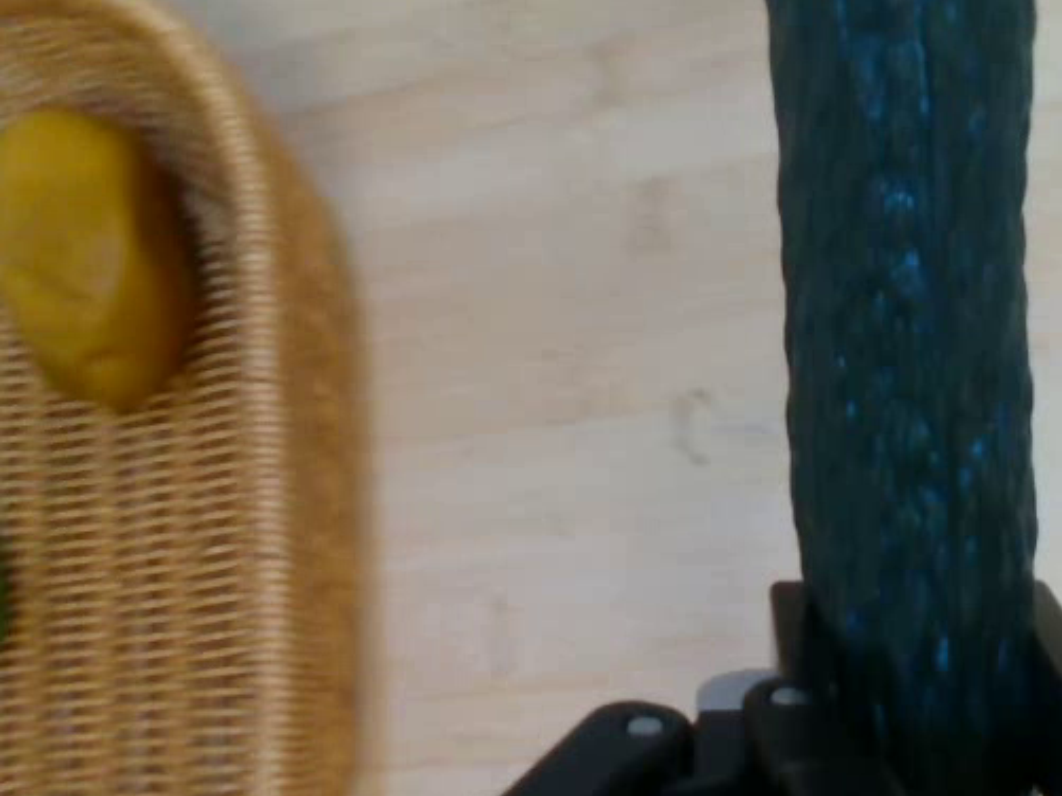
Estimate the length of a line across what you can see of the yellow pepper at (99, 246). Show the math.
Actual size ≈ 8.5 cm
Edges: (99, 119), (99, 405)
Size in the image = 405 − 119 = 286 px
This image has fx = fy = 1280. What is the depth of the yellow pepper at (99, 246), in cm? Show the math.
Depth = focal length × actual size ÷ size in the image = 1280 × 8.5 ÷ 286 = 38.0 cm
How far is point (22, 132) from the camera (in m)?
0.38
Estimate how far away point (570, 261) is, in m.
0.39
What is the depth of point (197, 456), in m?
0.40
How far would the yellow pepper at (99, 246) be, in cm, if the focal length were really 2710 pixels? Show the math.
Depth = focal length × actual size ÷ size in the image = 2710 × 8.5 ÷ 286 = 80.5 cm
